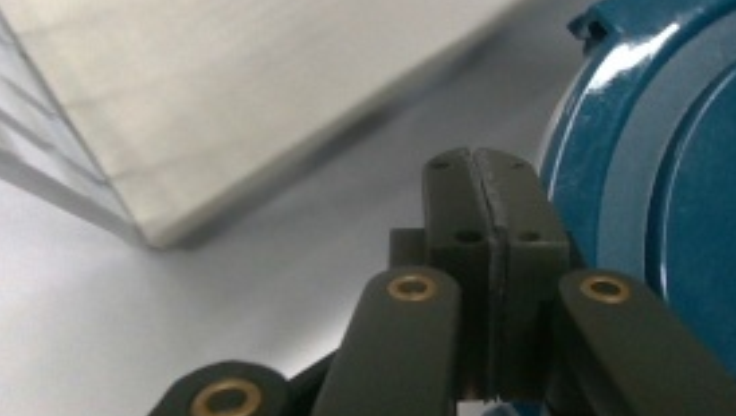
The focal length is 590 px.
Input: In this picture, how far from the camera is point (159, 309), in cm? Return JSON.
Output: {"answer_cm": 16.0}
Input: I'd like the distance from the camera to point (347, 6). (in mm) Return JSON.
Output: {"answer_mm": 167}
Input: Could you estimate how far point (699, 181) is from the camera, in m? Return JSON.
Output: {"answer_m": 0.113}
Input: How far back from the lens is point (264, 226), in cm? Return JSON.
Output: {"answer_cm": 16.5}
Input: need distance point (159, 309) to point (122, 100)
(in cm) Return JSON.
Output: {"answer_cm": 5.6}
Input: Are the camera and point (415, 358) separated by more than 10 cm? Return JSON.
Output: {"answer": false}
